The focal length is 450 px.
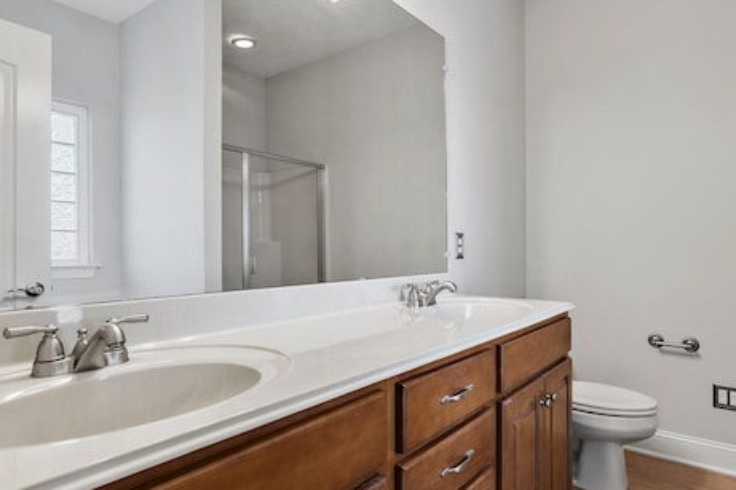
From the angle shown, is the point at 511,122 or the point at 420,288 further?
the point at 511,122

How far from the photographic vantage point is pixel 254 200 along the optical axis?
1246 mm

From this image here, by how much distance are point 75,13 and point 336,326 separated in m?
0.88

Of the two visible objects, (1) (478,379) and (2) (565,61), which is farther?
(2) (565,61)

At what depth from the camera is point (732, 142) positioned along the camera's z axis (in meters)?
2.04

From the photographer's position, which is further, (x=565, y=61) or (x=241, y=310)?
(x=565, y=61)

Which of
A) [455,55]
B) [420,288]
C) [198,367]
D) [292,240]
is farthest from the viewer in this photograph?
[455,55]

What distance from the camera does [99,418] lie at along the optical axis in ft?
2.49

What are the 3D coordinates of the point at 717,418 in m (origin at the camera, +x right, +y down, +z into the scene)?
(1.67, 0.83, 2.05)

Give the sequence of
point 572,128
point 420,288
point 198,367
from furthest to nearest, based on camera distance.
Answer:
1. point 572,128
2. point 420,288
3. point 198,367

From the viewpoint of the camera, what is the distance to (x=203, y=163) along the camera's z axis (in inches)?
44.4

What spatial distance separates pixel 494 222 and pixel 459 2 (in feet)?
3.50

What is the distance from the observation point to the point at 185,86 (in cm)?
110

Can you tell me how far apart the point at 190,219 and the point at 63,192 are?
26 cm

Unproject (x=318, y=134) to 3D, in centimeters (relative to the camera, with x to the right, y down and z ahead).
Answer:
(-15, -35, 145)

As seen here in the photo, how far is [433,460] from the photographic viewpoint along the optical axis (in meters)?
0.91

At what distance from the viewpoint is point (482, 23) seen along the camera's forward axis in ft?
7.51

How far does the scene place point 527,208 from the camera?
8.83 feet

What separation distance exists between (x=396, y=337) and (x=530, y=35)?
94.7 inches

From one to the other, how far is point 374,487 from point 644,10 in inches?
105

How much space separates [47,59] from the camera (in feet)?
2.90

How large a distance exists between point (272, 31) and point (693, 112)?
6.69 feet

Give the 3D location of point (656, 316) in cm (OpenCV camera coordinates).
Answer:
(148, 37, 223)
